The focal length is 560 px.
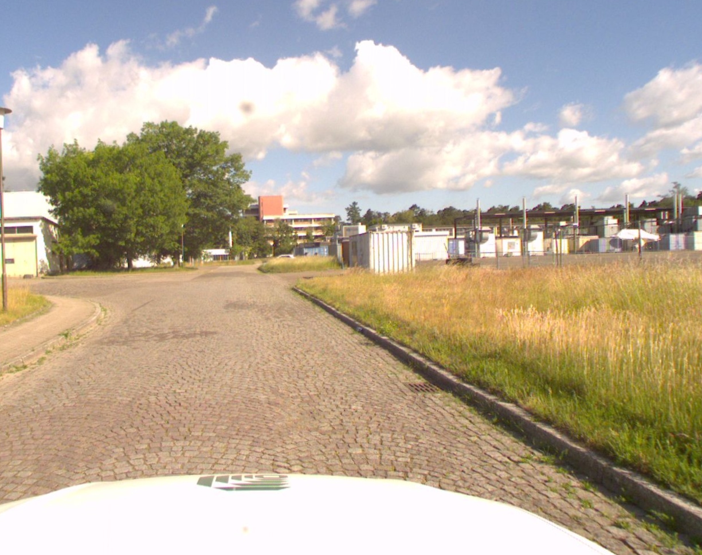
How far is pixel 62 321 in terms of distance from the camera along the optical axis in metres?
12.4

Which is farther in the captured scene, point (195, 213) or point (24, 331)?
point (195, 213)

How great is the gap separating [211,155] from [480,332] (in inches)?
2202

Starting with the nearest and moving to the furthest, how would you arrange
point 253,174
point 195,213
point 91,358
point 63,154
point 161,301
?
point 91,358 → point 161,301 → point 63,154 → point 195,213 → point 253,174

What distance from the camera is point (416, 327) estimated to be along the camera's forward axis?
975cm

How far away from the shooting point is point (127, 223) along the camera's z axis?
4692cm

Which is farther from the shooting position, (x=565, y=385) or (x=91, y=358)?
(x=91, y=358)

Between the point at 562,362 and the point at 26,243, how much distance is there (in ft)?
171

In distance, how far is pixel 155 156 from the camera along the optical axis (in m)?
49.6

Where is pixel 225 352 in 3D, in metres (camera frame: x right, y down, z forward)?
(-2.04, 1.17, 8.59)

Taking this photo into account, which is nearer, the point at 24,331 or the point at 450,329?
the point at 450,329

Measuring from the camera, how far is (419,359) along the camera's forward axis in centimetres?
822

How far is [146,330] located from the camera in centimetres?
1119

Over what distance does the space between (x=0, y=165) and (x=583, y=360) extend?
13.3 meters

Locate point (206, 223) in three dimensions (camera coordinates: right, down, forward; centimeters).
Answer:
(-1827, -671, 6671)

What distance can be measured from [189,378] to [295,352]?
2.40 metres

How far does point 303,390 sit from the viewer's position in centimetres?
641

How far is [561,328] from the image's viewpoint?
8.15 m

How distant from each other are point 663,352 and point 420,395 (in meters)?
2.38

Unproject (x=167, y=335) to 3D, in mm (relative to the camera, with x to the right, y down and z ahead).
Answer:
(-3628, 1122, 10373)

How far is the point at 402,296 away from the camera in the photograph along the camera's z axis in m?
13.6

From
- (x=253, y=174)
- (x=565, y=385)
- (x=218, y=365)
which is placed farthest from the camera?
(x=253, y=174)

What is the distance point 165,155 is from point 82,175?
14795mm
